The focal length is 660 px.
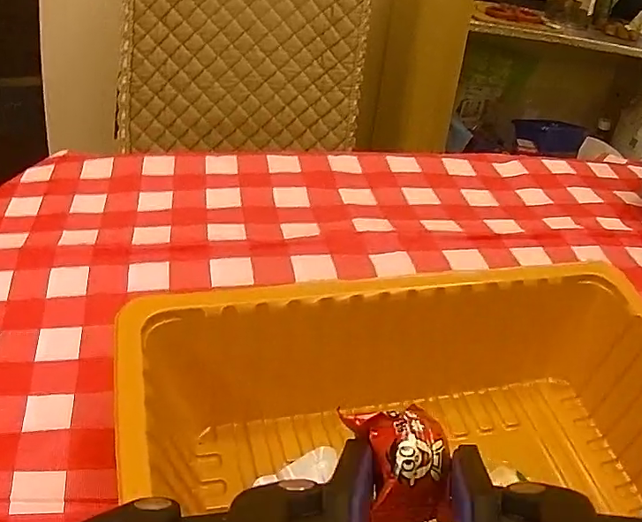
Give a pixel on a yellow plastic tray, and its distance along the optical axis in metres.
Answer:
[345, 305], 0.320 metres

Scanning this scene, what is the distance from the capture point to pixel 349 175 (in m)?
0.573

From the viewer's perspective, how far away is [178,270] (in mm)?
430

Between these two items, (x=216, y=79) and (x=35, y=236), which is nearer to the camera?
(x=35, y=236)

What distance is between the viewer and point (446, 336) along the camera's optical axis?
1.119ft

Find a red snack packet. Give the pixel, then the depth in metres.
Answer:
(407, 450), 0.142 metres

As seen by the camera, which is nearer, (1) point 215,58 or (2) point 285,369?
(2) point 285,369

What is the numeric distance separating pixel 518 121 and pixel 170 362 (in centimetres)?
122.6

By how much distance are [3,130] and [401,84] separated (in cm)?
183.4

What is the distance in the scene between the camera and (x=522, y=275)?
0.343 metres

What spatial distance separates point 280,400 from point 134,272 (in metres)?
0.156

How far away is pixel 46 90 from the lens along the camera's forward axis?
1.306 m

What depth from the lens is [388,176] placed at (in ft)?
1.902

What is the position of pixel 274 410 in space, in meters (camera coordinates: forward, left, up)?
(0.332, 0.025, -0.076)

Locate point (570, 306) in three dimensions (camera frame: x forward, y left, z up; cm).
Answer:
(35.4, -14.0, -2.5)

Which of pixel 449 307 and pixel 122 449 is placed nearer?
pixel 122 449

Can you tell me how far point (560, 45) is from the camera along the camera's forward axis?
4.427 feet

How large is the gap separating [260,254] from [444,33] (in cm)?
72.8

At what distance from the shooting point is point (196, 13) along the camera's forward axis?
1.042 m
